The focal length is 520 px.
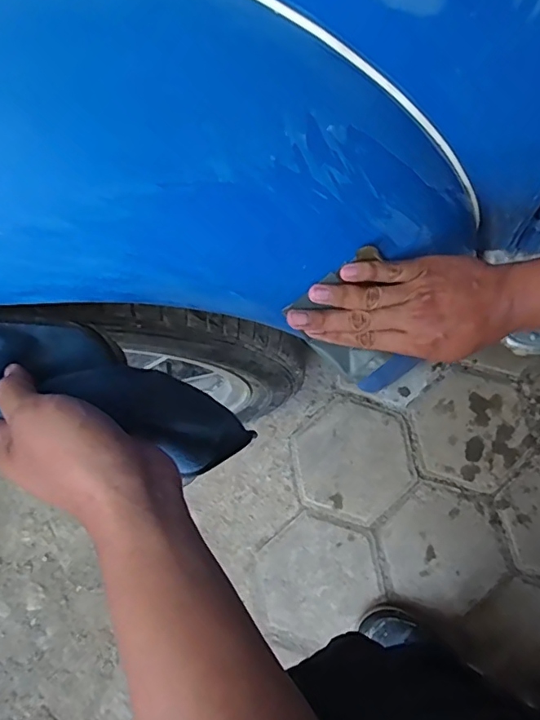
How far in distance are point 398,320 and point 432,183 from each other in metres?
0.138

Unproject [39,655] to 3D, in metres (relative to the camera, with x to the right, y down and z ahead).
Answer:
(-0.389, 0.506, 0.902)

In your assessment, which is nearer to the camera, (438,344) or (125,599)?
(125,599)

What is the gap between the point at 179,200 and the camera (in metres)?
0.381

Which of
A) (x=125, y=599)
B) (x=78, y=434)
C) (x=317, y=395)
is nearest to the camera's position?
(x=125, y=599)

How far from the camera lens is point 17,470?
328mm

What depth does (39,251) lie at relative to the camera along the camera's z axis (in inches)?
14.64

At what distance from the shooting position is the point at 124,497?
0.313 meters

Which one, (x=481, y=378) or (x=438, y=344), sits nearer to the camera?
(x=438, y=344)

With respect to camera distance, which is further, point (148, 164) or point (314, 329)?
point (314, 329)

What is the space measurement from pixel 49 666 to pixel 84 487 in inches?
30.54

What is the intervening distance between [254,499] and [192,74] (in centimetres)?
67.1

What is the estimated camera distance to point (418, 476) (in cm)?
83.9

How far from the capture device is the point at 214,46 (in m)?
0.370

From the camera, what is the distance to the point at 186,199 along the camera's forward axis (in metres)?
0.382

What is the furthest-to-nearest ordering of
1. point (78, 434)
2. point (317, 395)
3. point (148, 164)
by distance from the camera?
point (317, 395)
point (148, 164)
point (78, 434)

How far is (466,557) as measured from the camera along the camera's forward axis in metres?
0.784

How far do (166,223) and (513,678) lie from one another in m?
0.765

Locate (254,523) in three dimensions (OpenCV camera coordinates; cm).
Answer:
(-2.4, 27.8, 87.3)

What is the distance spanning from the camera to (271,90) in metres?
0.387

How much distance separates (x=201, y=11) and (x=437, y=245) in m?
0.286

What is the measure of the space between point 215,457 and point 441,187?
34.3cm

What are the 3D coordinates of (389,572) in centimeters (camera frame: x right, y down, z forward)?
(19.3, 34.3, 80.3)
